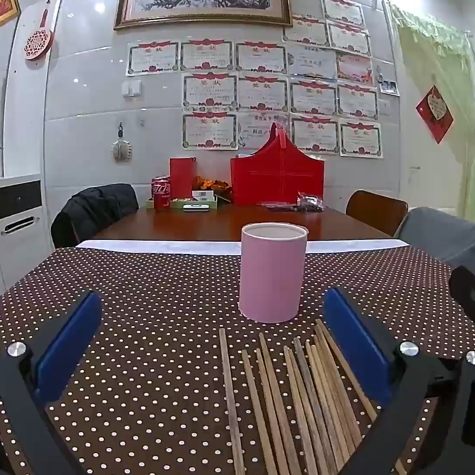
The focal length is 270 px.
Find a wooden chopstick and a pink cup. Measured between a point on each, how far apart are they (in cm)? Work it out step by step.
Wooden chopstick: pixel (264, 441), depth: about 14.2 cm
Pink cup: pixel (273, 249), depth: about 28.5 cm
Gap across the image: about 12.9 cm
Depth gap = 28.5 - 14.2 = 14.3 cm
Straight-line distance = sqrt(gap across the image^2 + depth gap^2) = sqrt(12.9^2 + 14.3^2) = 19.3 cm
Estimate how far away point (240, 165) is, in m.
1.129
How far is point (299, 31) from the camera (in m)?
1.155
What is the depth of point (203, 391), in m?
0.198
